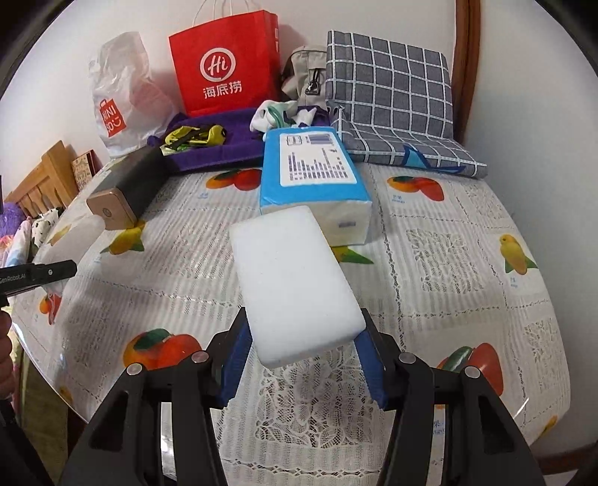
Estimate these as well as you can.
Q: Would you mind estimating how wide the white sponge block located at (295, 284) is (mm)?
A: 49 mm
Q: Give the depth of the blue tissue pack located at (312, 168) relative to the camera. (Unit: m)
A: 0.19 m
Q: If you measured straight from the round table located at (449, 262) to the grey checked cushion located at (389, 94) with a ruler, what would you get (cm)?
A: 34 cm
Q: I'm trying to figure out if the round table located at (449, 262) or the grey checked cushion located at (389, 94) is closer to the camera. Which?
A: the round table
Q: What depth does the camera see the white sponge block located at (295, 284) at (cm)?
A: 10 cm
